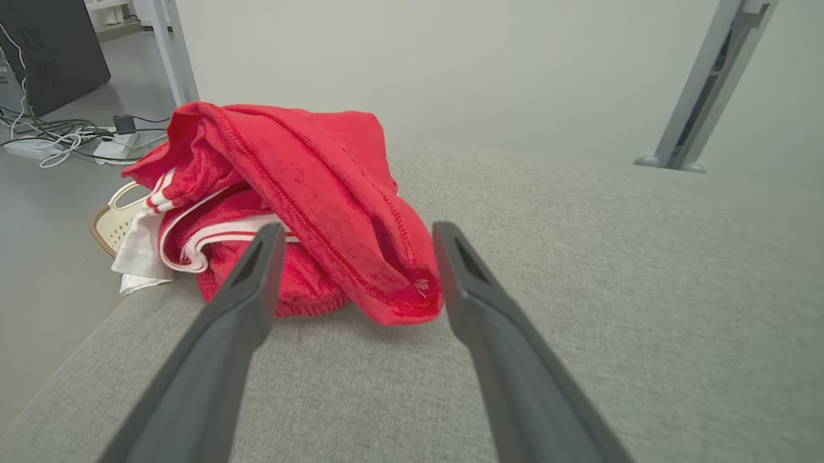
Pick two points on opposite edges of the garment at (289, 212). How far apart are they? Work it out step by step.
Actual span ≈ 16.8 cm
Opposite edges: (145, 204), (421, 221)
Apparent span = √((421 − 145)² + (221 − 204)²) = 277 px
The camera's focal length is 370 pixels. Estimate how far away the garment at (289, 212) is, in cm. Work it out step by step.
Distance = focal length × actual span ÷ apparent span = 370 × 16.8 ÷ 277 = 22.4 cm
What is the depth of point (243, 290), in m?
0.081
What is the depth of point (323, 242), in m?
0.200
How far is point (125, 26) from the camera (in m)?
3.008
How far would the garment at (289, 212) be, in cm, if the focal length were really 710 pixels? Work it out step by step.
Distance = focal length × actual span ÷ apparent span = 710 × 16.8 ÷ 277 = 43.1 cm
